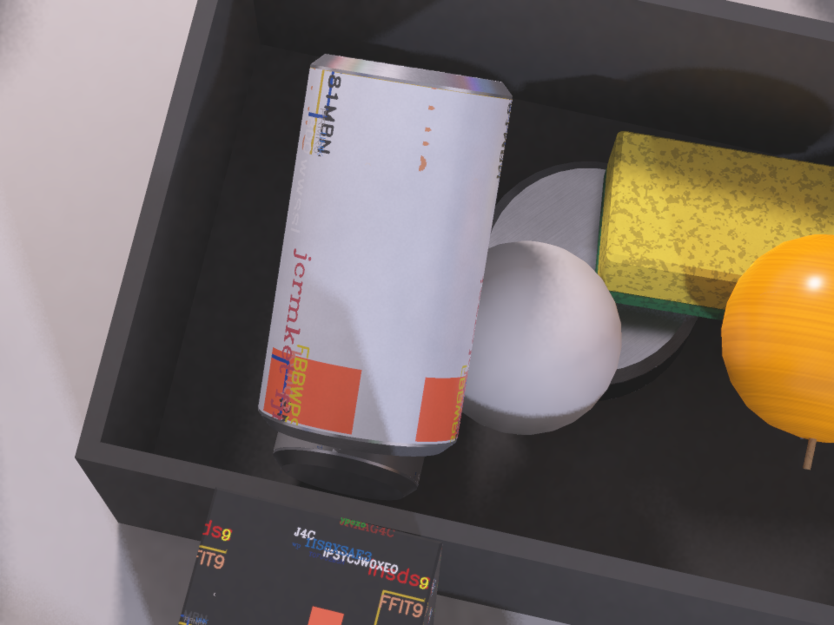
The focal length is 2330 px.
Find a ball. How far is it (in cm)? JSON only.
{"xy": [539, 340], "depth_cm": 77.1}
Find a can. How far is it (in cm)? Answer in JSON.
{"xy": [383, 256], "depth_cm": 72.7}
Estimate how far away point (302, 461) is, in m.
0.81
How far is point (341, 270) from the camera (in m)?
0.73
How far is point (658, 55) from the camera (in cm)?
82.6
